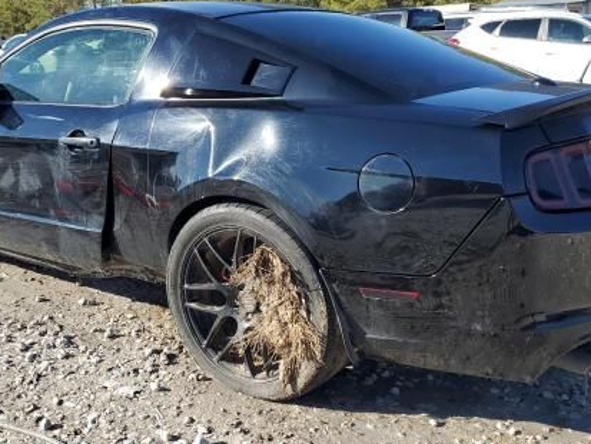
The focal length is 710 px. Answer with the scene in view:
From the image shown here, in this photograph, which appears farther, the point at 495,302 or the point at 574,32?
the point at 574,32

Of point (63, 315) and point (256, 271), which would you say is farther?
point (63, 315)

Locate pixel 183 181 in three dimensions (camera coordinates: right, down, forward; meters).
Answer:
(-0.45, -0.17, 2.87)

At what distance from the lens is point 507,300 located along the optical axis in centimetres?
231

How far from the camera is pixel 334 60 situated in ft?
9.18

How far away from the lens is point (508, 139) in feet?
7.49

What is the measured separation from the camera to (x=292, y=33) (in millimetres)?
3030

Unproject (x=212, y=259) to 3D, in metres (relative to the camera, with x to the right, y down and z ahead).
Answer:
(-0.34, 0.16, 2.95)

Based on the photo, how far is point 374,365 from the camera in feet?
10.5

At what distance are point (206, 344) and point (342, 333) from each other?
69cm

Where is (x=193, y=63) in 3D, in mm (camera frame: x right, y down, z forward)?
(-433, -675, 3017)

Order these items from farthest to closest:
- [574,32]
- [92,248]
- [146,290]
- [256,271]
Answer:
[574,32] → [146,290] → [92,248] → [256,271]

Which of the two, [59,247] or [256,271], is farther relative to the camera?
[59,247]

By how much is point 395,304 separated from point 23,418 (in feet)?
4.89

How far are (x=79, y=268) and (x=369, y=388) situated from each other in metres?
1.52

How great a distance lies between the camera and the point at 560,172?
2.34 m

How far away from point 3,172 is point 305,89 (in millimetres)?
1792

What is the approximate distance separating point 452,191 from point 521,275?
338mm

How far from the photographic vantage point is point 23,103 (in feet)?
11.8

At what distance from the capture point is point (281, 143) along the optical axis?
2.62 metres

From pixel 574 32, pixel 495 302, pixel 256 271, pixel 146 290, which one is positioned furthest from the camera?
pixel 574 32

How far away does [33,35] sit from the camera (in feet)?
12.1

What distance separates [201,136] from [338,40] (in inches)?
29.6
